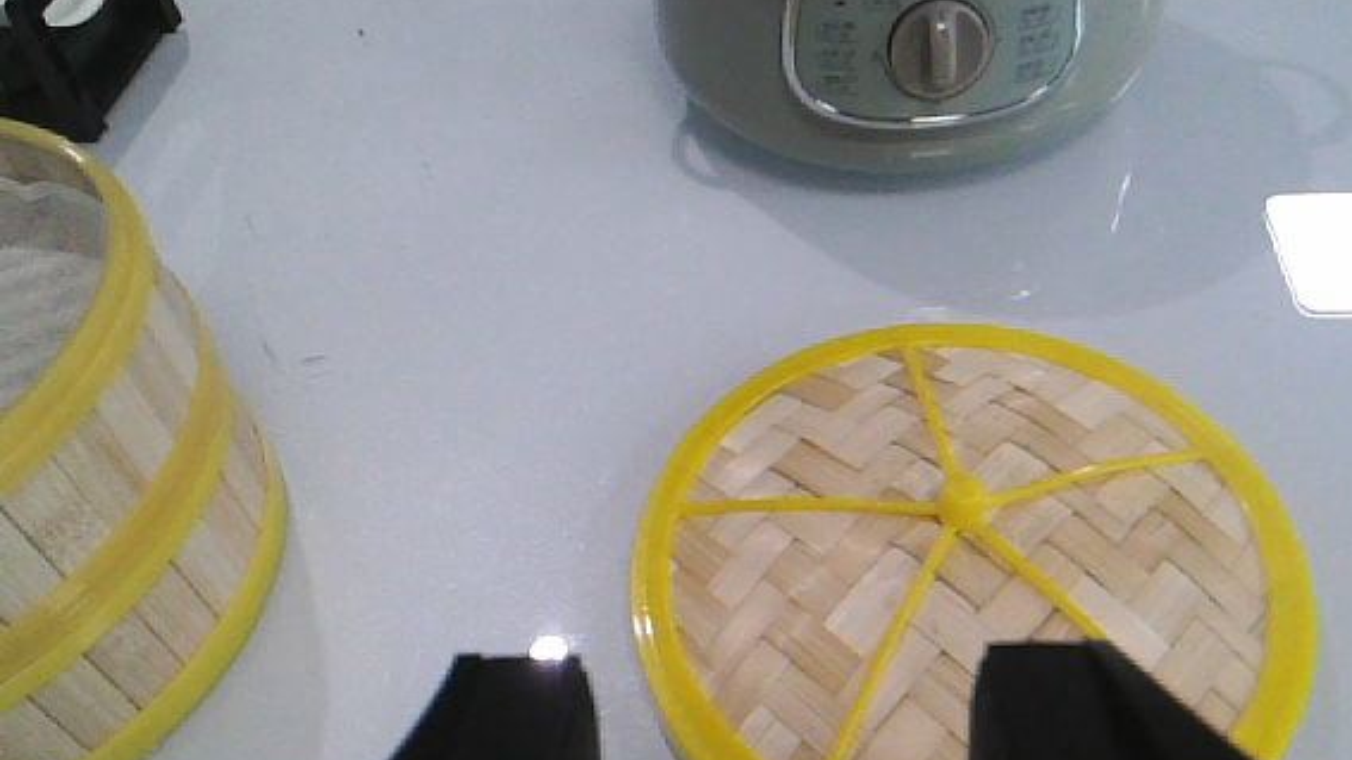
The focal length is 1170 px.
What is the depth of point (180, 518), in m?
0.37
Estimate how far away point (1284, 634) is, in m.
0.36
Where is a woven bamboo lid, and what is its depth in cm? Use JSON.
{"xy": [914, 496], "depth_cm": 38.1}
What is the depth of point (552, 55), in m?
0.64
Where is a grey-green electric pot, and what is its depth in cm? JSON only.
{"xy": [866, 20], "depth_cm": 46.1}
